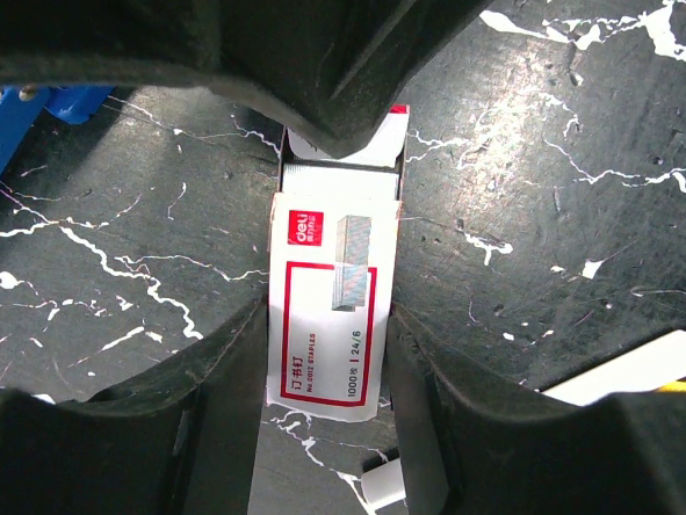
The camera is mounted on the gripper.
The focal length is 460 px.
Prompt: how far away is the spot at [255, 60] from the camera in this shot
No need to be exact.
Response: about 67 mm

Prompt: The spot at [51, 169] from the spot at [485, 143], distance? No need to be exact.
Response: about 141 mm

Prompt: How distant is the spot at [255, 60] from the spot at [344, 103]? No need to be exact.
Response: about 33 mm

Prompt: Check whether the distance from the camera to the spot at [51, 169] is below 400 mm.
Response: yes

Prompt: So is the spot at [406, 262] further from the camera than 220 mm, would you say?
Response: no

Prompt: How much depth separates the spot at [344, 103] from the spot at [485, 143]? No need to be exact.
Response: about 45 mm

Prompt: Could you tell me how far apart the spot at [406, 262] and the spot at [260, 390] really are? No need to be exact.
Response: about 61 mm

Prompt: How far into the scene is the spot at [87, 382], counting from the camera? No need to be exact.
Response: about 159 mm

